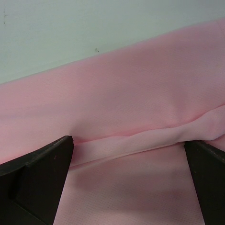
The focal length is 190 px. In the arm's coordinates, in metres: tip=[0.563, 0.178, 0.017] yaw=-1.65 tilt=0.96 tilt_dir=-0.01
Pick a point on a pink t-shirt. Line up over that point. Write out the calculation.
Pink t-shirt: pixel (134, 96)
Going straight down, the gripper lands at: (128, 140)
Gap right in the picture ≈ 0.004 m
Gap up in the picture ≈ 0.037 m
Picture right, in the arm's axes = (cos(yaw), sin(yaw)) = (cos(-1.65), sin(-1.65)) = (-0.079, -0.997)
Picture up, in the arm's axes = (-sin(yaw), cos(yaw)) = (0.997, -0.079)
Move = gap right × picture right + gap up × picture up = 0.004 × (-0.079, -0.997) + 0.037 × (0.997, -0.079) = (0.037, -0.007) m
Goal = tip + move = (0.563, 0.178) + (0.037, -0.007) = (0.600, 0.171) m
Length of the move = √(0.037² + (-0.007)²) = 0.038 m
Lined up before moving (within 0.02 m)? 0.038 ≥ 0.02, so no
